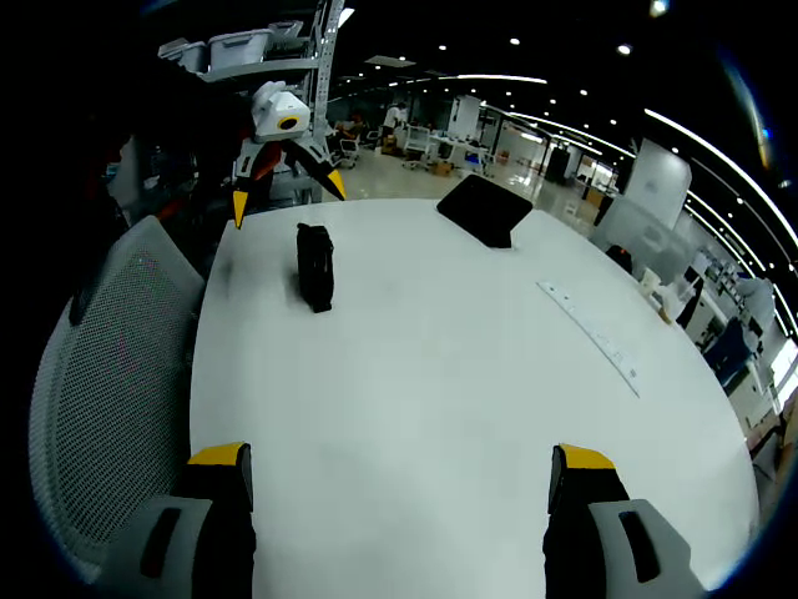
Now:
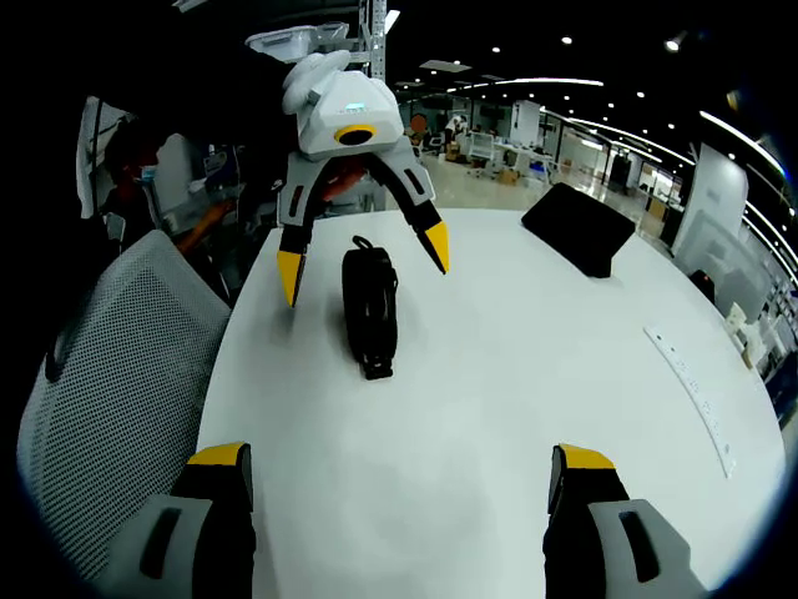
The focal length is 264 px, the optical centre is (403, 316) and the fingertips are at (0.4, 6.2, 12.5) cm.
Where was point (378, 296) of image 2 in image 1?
[321, 254]
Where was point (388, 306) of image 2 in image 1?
[327, 262]
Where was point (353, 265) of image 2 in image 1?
[305, 236]
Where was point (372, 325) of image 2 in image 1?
[317, 274]
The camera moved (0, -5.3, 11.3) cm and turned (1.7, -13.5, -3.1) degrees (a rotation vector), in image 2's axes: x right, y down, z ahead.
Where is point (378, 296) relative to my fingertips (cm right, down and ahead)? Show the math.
In image 1: (321, 254)
Lens distortion: too large to triangulate
Depth by eye ≈ 22.6 cm
Right of the camera = (x - centre x) · depth / focal length = (378 - 403) · 22.6 / 264 = -2.1 cm
Down from the camera = (y - centre y) · depth / focal length = (296 - 316) · 22.6 / 264 = -1.7 cm
From the fingertips = (right, down, depth) - fingertips = (-2.1, -1.7, 22.6) - (0.4, 6.2, 12.5) = (-2.5, -7.9, 10.1) cm
If I closed now, would that point be between the fingertips? no
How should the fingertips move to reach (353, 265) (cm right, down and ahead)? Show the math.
In image 1: (305, 236)
Lens distortion: too large to triangulate
Depth by eye ≈ 23.0 cm
Right of the camera ≈ -4.4 cm
Down from the camera ≈ -4.6 cm
From the fingertips = (right, down, depth) - fingertips = (-4.4, -4.6, 23.0) - (0.4, 6.2, 12.5) = (-4.8, -10.8, 10.5) cm
If I closed now, would that point be between the fingertips? no
